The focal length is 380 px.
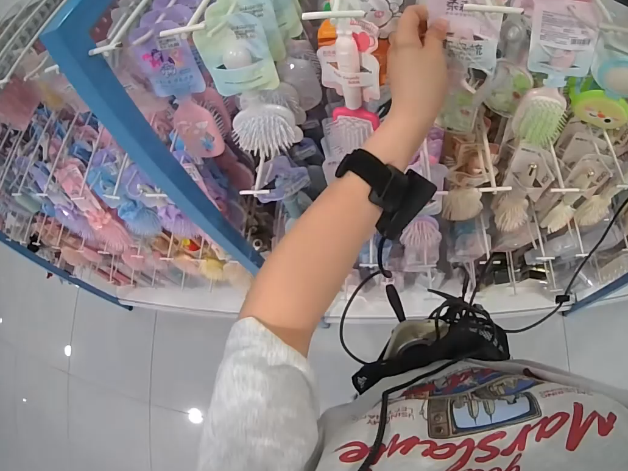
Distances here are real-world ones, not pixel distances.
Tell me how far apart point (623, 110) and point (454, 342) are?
0.402 m

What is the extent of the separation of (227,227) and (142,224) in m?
0.284

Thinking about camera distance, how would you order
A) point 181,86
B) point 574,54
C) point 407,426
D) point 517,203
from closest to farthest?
point 407,426
point 574,54
point 181,86
point 517,203

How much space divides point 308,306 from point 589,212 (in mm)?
621

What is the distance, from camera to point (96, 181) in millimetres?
630

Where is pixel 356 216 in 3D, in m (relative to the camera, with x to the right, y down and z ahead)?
(0.035, -0.016, 0.308)

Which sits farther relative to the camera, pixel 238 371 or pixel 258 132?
pixel 258 132

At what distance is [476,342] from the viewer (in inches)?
20.36

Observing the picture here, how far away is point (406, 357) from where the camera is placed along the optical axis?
51.9 cm

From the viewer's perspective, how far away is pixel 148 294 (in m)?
1.563

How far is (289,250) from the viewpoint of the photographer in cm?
30.9

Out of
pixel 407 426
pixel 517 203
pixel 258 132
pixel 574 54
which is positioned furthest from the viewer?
pixel 517 203

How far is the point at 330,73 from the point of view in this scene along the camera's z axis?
359 mm

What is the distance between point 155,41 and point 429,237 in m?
0.549

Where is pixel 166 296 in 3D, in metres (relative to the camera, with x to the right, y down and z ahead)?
(-0.657, 0.279, 1.544)

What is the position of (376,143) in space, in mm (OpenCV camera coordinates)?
(52, -78, 305)

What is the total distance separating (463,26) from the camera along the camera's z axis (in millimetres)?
302

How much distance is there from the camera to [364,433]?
0.258m

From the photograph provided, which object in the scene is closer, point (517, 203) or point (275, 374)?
point (275, 374)

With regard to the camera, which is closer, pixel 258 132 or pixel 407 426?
pixel 407 426

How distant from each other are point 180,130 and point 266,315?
0.272m

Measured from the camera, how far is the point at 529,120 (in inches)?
15.07

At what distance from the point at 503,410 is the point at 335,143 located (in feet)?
1.096
